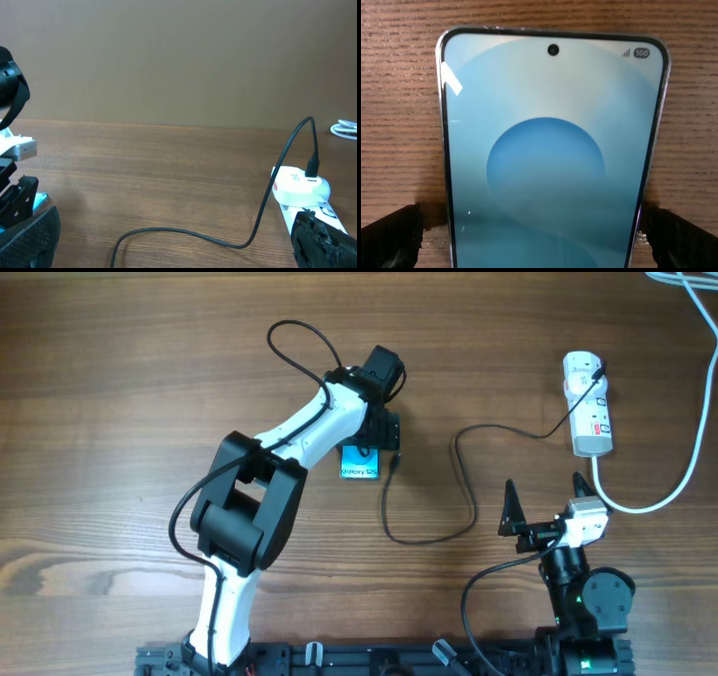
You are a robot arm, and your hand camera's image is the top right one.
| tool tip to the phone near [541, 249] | 1 cm. |
